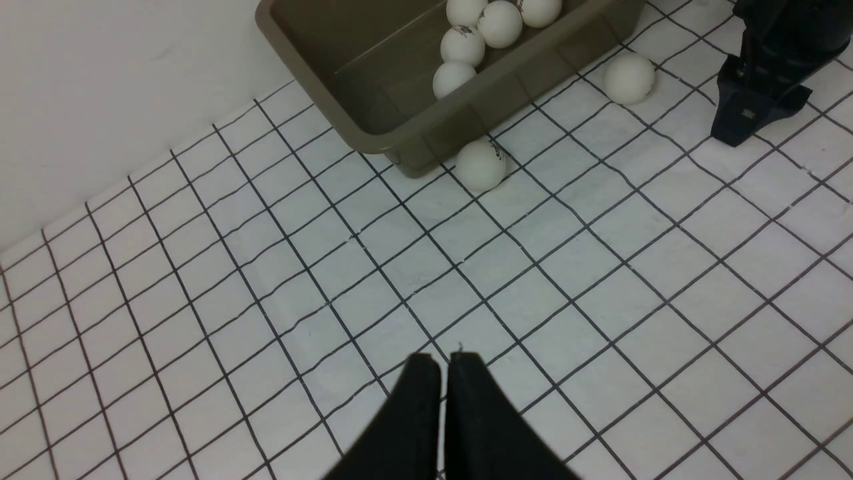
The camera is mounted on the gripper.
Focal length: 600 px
> the depth at the logo-printed table tennis ball at pixel (463, 44) (cm)?
Approx. 51.0 centimetres
> Let's figure out how wide the logo-printed table tennis ball at pixel (463, 44) is. [cm]
Approx. 3.8 centimetres
